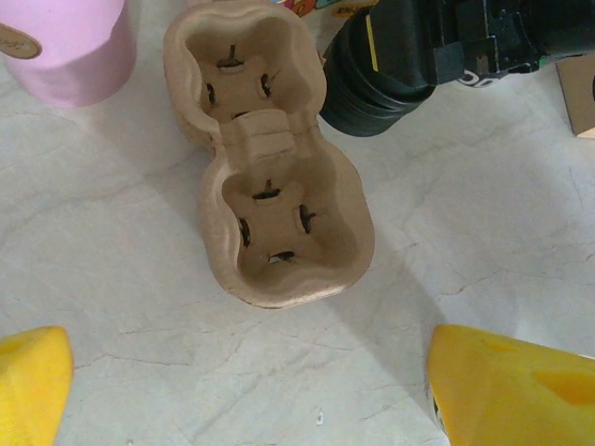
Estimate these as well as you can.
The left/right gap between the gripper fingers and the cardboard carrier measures 1.1 centimetres to the right.
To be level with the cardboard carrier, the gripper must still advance 19.8 centimetres.
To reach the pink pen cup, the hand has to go left.
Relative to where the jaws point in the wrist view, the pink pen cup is 4.9 centimetres up.
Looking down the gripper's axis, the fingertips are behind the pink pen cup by 20.8 centimetres.
